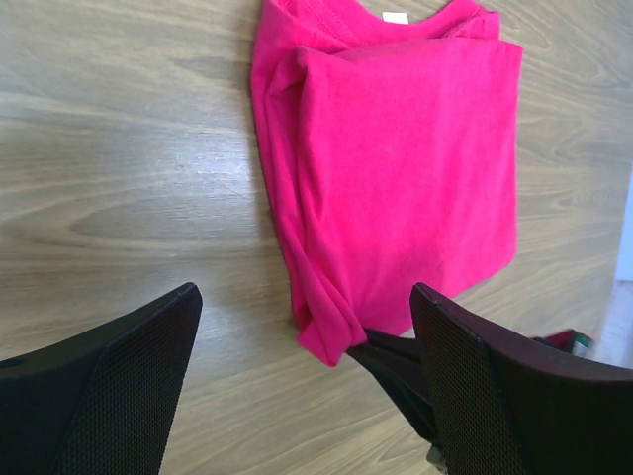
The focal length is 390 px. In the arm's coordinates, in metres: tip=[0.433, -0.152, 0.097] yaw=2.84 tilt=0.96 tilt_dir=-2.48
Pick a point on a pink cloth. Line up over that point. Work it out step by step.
Pink cloth: at (386, 121)
Where the gripper would land: (217, 262)
Offset right in the image: about 0.100 m
Offset up in the image: about 0.079 m
Image right, in the arm's axes = (cos(yaw), sin(yaw)) = (cos(2.84), sin(2.84)) = (-0.955, 0.297)
Image up, in the arm's axes = (-sin(yaw), cos(yaw)) = (-0.297, -0.955)
Move = offset right * image right + offset up * image up = 0.100 * (-0.955, 0.297) + 0.079 * (-0.297, -0.955) = (-0.119, -0.046) m
Goal = tip + move = (0.433, -0.152) + (-0.119, -0.046) = (0.314, -0.198) m
Length of the move = sqrt((-0.119)^2 + (-0.046)^2) = 0.128 m
Lined up before moving (within 0.02 m)? 0.128 >= 0.02, so no
